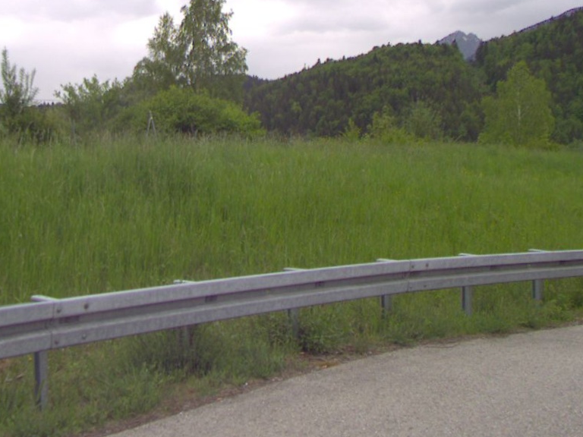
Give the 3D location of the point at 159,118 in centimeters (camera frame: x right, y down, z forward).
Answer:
(-418, -306, 2370)

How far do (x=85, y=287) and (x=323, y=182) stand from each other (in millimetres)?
7026

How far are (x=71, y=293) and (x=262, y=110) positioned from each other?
2110 cm

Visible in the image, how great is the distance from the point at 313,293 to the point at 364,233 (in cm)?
498

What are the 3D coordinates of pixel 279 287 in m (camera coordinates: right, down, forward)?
(-0.11, 0.54, 6.30)

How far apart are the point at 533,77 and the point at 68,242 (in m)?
62.0

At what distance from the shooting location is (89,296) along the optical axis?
7526mm

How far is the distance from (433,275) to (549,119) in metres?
59.2

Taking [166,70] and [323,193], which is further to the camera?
[166,70]

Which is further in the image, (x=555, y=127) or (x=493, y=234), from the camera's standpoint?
(x=555, y=127)

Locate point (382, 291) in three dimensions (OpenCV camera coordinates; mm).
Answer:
(780, 634, 7254)

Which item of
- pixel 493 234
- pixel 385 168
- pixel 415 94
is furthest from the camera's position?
pixel 415 94

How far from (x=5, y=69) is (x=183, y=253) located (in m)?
9.28

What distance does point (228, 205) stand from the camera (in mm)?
10700

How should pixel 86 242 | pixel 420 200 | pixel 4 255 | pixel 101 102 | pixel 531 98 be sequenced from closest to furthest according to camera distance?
pixel 4 255, pixel 86 242, pixel 420 200, pixel 101 102, pixel 531 98

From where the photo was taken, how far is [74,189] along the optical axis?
9.84m

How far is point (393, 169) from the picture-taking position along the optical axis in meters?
18.2

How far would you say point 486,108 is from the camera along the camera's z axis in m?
66.8

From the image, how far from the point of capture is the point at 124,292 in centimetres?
801

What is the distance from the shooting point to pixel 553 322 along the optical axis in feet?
29.1

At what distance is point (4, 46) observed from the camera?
54.0 feet

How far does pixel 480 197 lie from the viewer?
1538 centimetres

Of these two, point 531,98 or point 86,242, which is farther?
point 531,98
